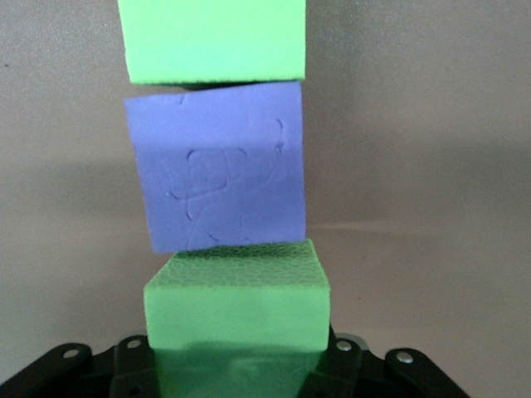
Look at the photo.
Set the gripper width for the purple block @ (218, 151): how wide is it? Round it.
6 centimetres.

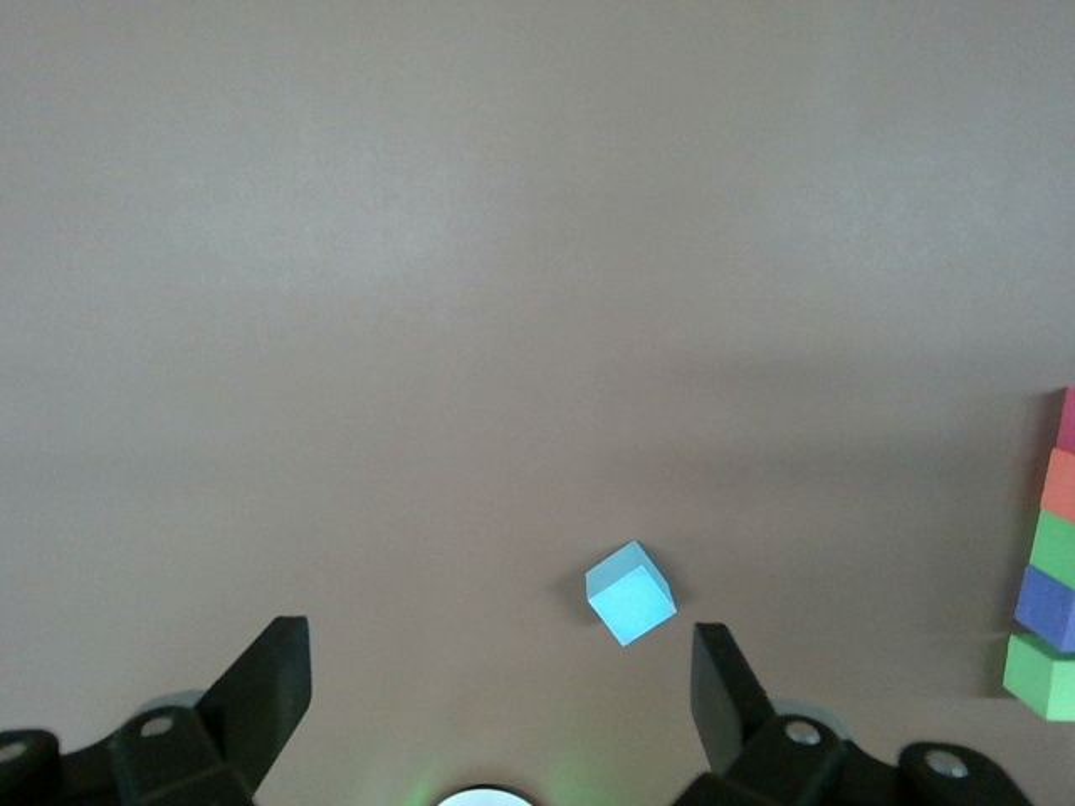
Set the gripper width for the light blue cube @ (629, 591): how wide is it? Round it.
7 centimetres.

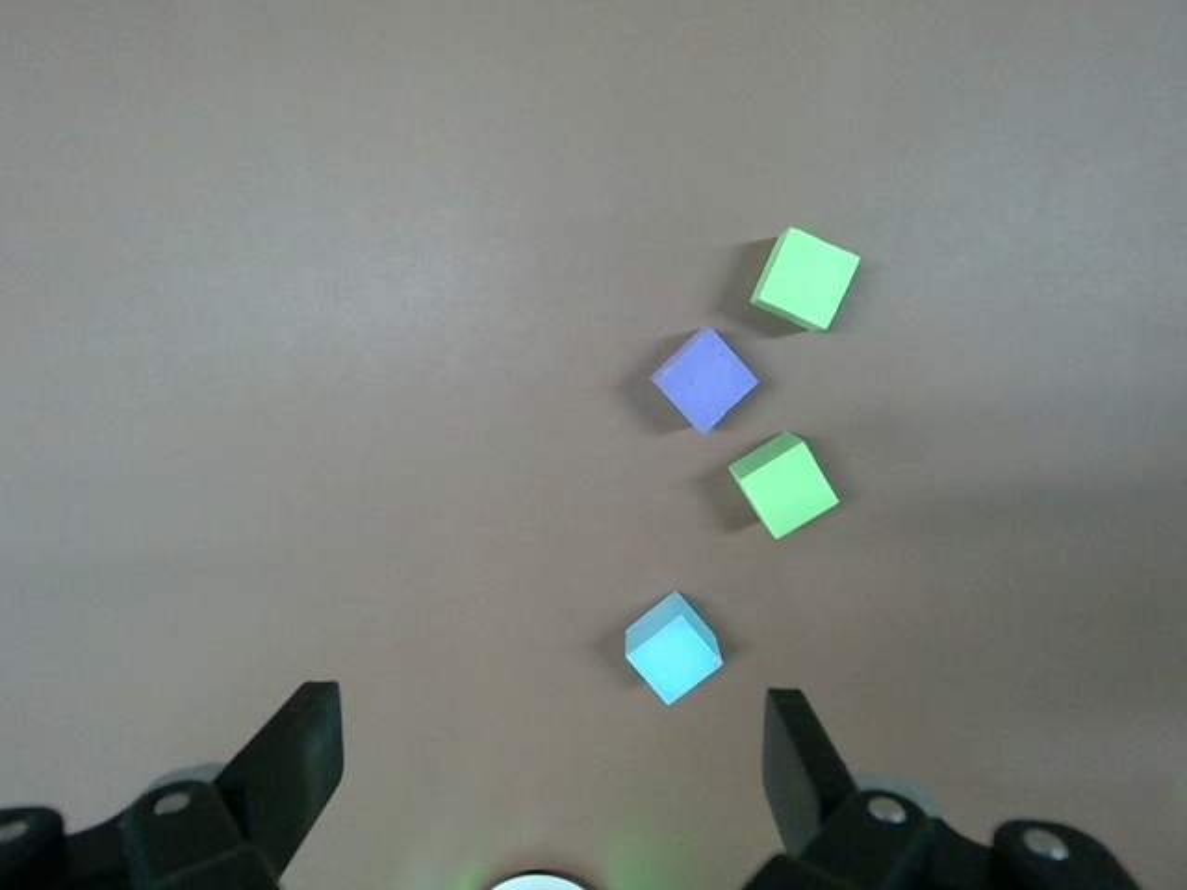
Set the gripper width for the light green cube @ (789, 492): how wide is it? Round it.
6 centimetres.

